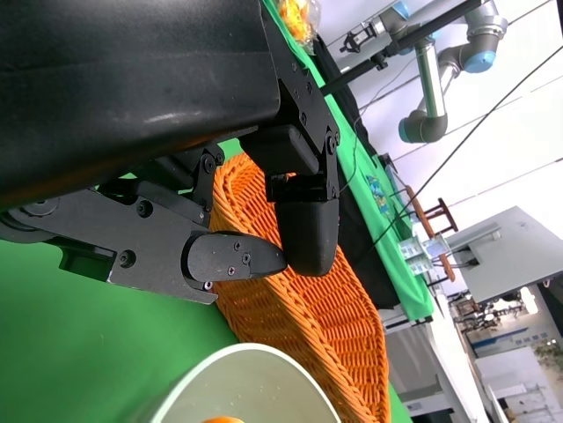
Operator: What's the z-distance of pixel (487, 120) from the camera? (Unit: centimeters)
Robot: 161.9
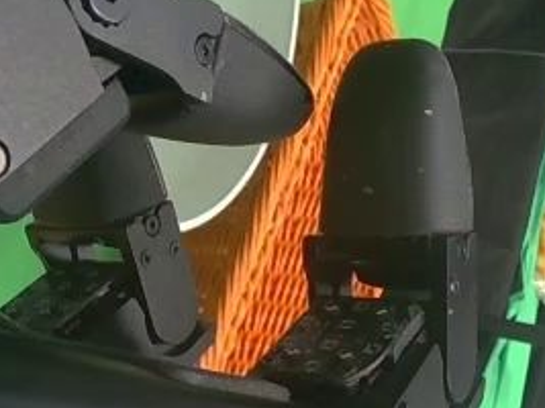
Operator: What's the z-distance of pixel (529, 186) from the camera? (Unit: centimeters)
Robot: 103.1
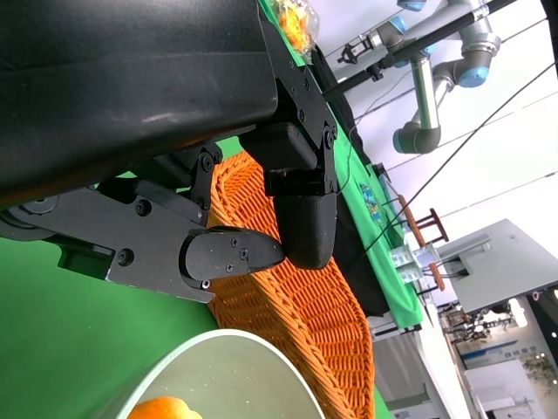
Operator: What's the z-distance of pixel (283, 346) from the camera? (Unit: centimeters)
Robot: 28.8
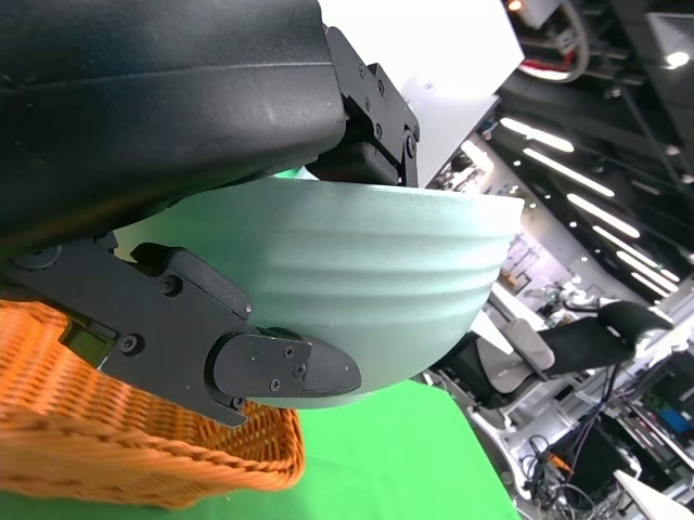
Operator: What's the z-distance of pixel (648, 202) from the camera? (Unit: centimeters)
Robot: 521.5
